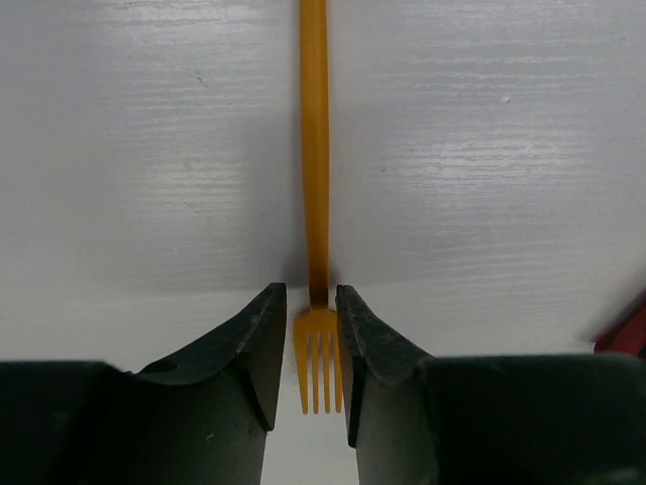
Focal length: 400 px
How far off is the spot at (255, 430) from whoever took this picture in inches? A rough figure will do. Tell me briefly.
That's 4 in.
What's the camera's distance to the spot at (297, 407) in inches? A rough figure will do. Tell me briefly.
That's 8 in.
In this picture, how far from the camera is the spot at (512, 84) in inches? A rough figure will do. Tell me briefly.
5 in, roughly.
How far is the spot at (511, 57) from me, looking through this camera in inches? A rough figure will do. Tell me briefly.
Looks like 4 in.
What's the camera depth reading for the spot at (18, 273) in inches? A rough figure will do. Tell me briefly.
Maybe 6 in.
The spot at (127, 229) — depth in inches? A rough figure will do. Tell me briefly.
It's 6 in away.
